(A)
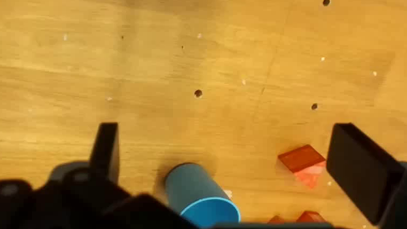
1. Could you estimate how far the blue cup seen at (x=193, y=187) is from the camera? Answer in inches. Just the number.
17.9
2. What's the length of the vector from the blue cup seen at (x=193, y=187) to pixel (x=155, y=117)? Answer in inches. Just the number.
3.6
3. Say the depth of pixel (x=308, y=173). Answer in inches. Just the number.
20.5
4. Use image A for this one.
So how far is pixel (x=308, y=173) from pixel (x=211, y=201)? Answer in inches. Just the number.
5.2
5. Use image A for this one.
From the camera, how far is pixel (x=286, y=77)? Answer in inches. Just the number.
18.8
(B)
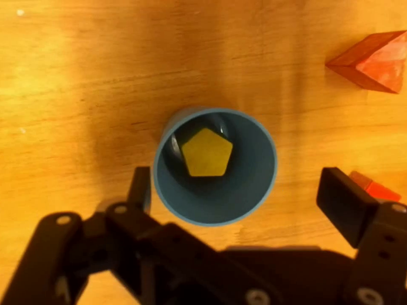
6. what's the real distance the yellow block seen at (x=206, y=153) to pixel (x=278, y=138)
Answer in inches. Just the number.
3.1
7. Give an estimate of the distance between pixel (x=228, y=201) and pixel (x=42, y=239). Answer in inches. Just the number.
5.3
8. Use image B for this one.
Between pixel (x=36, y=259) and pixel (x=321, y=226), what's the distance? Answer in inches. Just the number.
11.3
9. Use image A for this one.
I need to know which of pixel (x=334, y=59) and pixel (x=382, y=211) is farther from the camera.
pixel (x=334, y=59)
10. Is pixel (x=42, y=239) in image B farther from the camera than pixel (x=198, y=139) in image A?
no
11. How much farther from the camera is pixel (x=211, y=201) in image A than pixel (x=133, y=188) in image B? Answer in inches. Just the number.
13.8
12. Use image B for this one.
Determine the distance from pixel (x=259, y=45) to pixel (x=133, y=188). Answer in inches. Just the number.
7.1
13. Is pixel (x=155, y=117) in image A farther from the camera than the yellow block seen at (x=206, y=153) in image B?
yes
